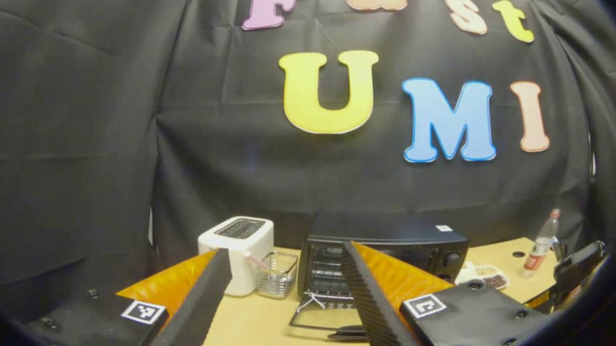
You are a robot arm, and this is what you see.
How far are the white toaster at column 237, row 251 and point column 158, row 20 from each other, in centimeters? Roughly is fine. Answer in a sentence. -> Taking depth into account, the white toaster at column 237, row 251 and point column 158, row 20 are 109 cm apart.
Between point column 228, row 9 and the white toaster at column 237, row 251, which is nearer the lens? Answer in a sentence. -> In the depth comparison of the white toaster at column 237, row 251 and point column 228, row 9, the closer one is the white toaster at column 237, row 251.
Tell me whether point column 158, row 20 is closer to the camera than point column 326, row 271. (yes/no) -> no
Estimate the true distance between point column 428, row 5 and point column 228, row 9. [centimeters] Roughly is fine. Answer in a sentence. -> The 3D distance between point column 428, row 5 and point column 228, row 9 comes to 93 cm.
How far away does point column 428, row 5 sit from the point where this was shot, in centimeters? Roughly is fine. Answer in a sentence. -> The distance between the lens and point column 428, row 5 is 70 cm.
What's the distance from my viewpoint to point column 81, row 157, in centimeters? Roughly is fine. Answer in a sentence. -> From the look of it, point column 81, row 157 is 49 cm from the camera.
